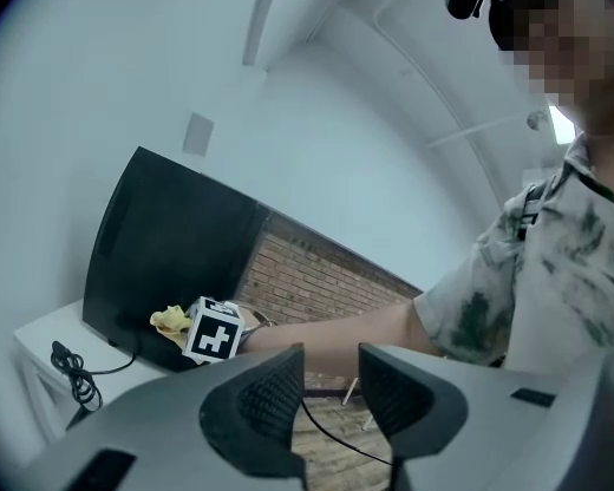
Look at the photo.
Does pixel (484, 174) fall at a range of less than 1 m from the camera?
Nope.
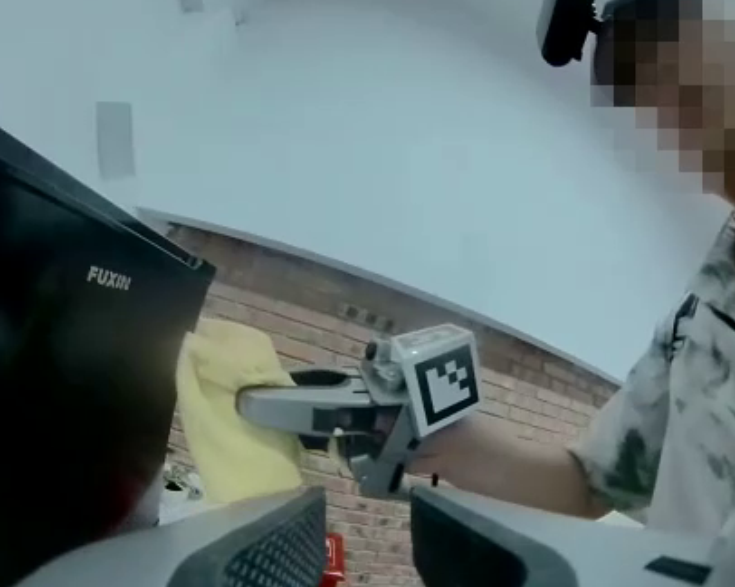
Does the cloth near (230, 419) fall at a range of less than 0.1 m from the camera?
Nope.
